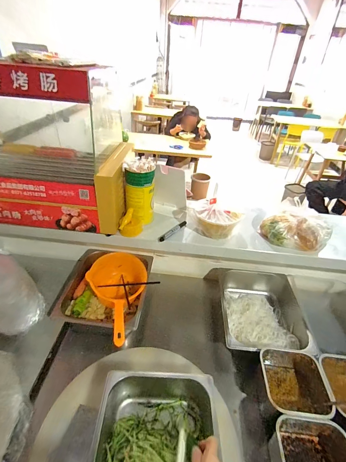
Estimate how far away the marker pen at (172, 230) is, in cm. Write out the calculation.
Opposite edges: (158, 241), (186, 221)
Actual size across the view ≈ 11.8 cm
Size in the image = √((186 − 158)² + (241 − 221)²) = 34 px
Focal length ≈ 250 px
Depth = focal length × actual size / size in the image = 250 × 11.8 / 34 = 86.8 cm
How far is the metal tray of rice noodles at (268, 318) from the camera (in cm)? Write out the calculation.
Opposite edges: (224, 335), (311, 335)
Actual size across the view ≈ 30.4 cm
Size in the image = 311 − 224 = 87 px
Depth = focal length × actual size / size in the image = 250 × 30.4 / 87 = 87.4 cm
